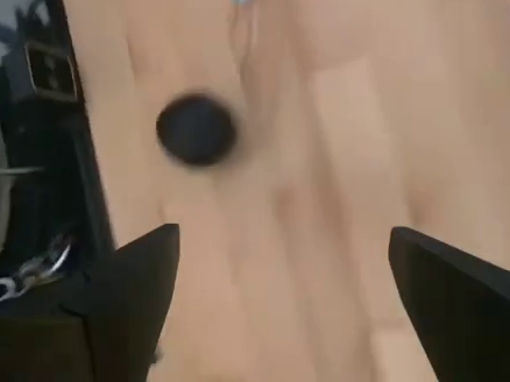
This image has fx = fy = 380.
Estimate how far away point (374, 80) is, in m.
0.261
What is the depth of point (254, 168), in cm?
28.9
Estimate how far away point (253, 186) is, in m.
0.289
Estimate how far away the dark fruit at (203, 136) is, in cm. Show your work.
Actual span ≈ 5.1 cm
Edge pixels: (170, 103), (224, 157)
Span in the image = sqrt((224 - 170)^2 + (157 - 103)^2) = 76 px
Depth = focal length * actual span / span in the image = 380 * 5.1 / 76 = 25.5 cm
